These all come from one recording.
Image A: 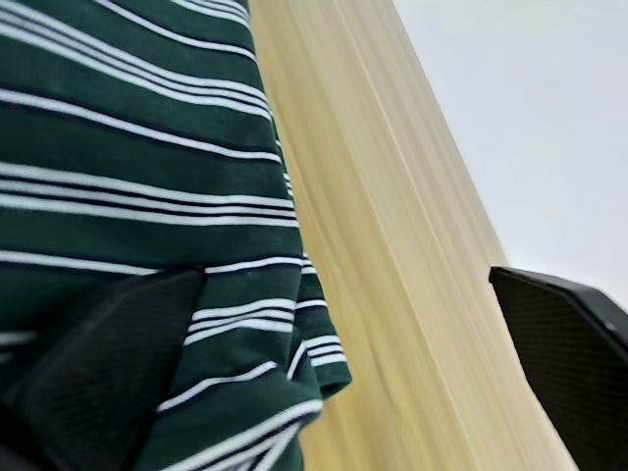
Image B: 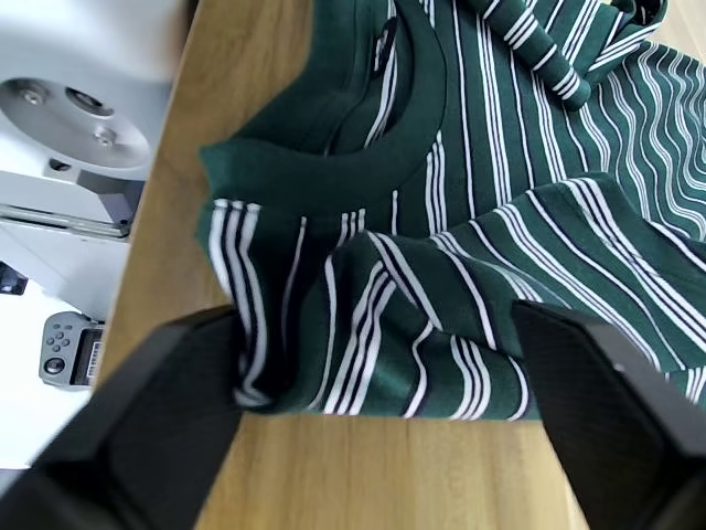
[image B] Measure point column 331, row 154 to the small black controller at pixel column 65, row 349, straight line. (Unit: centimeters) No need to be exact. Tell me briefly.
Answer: approx 81 centimeters
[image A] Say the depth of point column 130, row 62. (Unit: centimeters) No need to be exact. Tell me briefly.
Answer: 10 centimeters from the camera.
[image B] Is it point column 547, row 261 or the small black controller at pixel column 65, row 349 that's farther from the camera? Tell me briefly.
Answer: The small black controller at pixel column 65, row 349 is the more distant one.
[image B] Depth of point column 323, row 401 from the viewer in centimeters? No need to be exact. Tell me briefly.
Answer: Somewhere near 10 centimeters.
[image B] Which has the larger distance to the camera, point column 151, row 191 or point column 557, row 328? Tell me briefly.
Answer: point column 151, row 191
